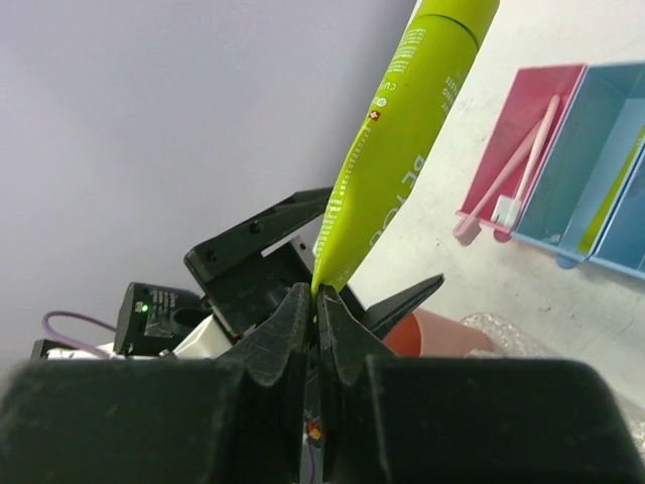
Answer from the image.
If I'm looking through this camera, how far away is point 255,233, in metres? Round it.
0.25m

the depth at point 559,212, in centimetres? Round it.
39cm

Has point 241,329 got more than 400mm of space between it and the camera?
no

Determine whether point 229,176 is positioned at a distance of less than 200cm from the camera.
yes

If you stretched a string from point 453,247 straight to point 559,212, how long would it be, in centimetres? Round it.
15cm

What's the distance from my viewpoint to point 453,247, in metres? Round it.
0.53m

